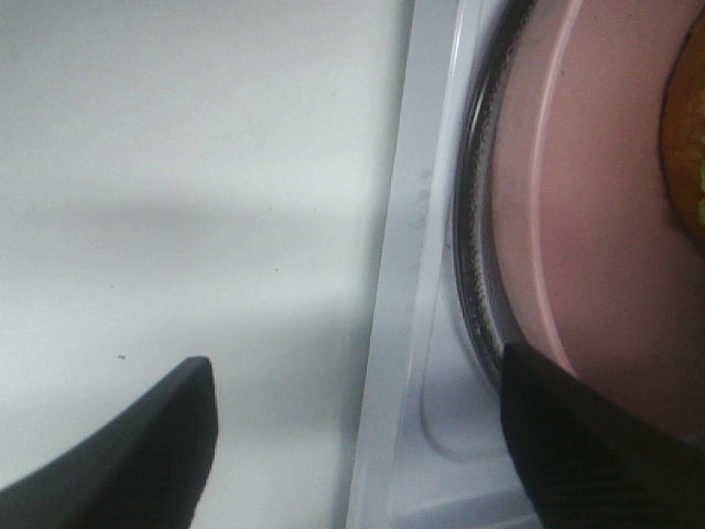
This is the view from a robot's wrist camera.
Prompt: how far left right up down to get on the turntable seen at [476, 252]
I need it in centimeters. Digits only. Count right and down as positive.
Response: 4.3, -0.3

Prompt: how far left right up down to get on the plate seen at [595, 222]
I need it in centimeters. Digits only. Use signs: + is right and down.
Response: 9.2, -0.7

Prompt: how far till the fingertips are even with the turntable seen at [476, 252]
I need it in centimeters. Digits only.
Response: 7.1

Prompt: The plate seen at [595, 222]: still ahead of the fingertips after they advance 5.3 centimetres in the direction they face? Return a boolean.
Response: True

